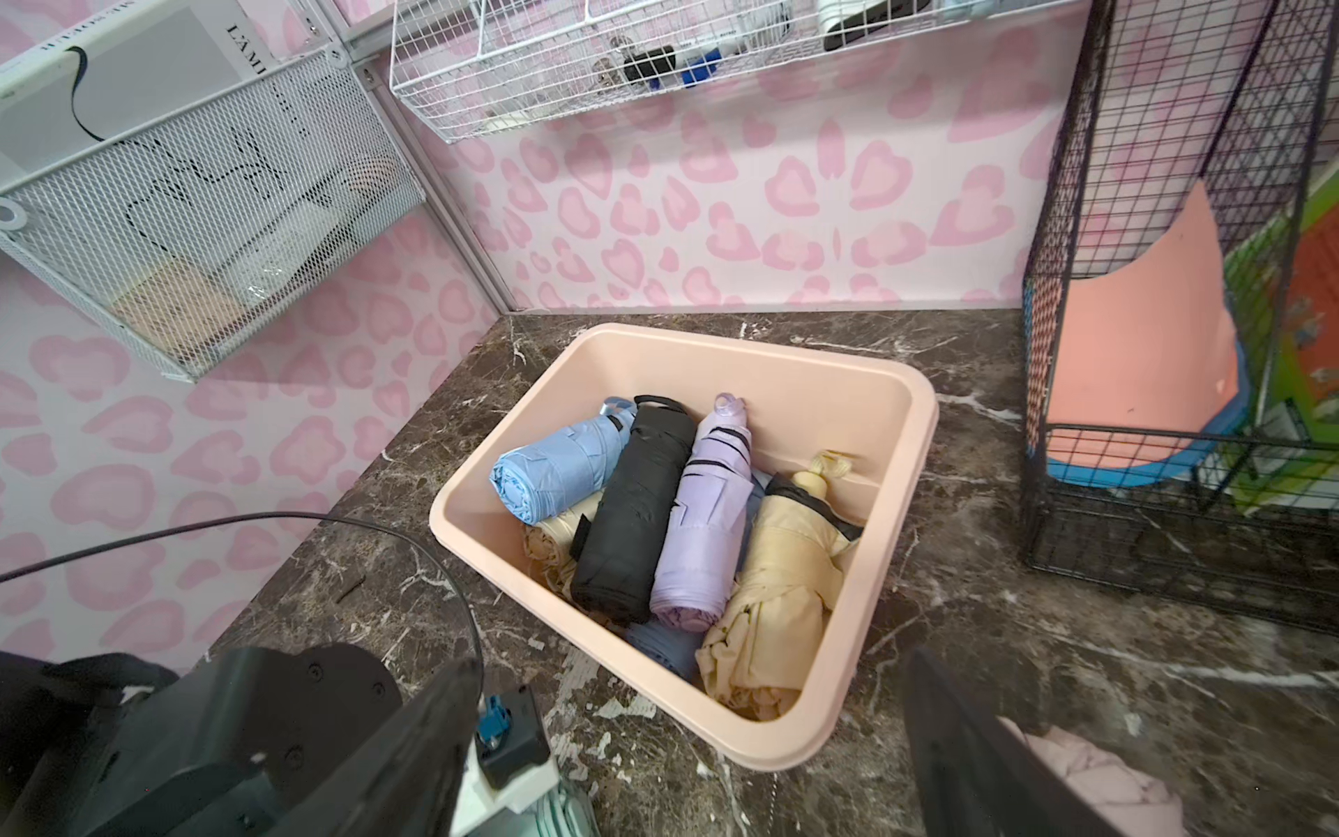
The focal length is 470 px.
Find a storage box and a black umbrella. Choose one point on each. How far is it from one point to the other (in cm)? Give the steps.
Storage box: pixel (839, 402), depth ≈ 31.8 cm
Black umbrella: pixel (625, 538), depth ≈ 33.0 cm
Difference in the image plane ≈ 17.1 cm
Depth difference = 33.0 - 31.8 = 1.2 cm
Total distance = √(difference in the image plane² + depth difference²) = √(17.1² + 1.2²) = 17.1 cm
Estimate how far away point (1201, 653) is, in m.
0.266
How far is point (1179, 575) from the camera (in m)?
0.290
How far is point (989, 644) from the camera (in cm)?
30.1
